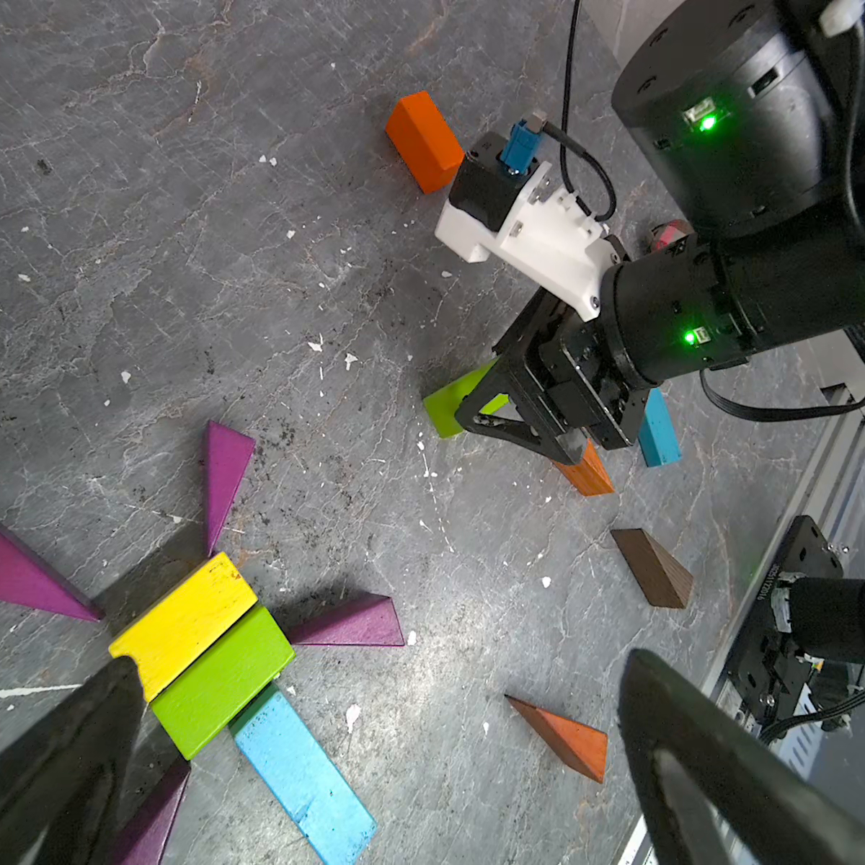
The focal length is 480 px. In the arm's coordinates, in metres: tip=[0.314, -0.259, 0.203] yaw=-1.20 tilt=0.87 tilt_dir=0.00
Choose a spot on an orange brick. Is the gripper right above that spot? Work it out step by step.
Orange brick: at (424, 140)
Spot straight below the gripper: (252, 630)
Gap right in the picture ~ 0.098 m
Gap up in the picture ~ 0.311 m
Picture right, in the arm's axes = (cos(yaw), sin(yaw)) = (cos(-1.20), sin(-1.20)) = (0.362, -0.932)
Picture up, in the arm's axes = (-sin(yaw), cos(yaw)) = (0.932, 0.362)
Move = gap right * picture right + gap up * picture up = 0.098 * (0.362, -0.932) + 0.311 * (0.932, 0.362) = (0.325, 0.021) m
New position = tip + move = (0.314, -0.259) + (0.325, 0.021) = (0.639, -0.238) m
Distance to move = sqrt(0.325**2 + 0.021**2) = 0.326 m
Lined up (within 0.02 m)? 0.326 >= 0.02, so no
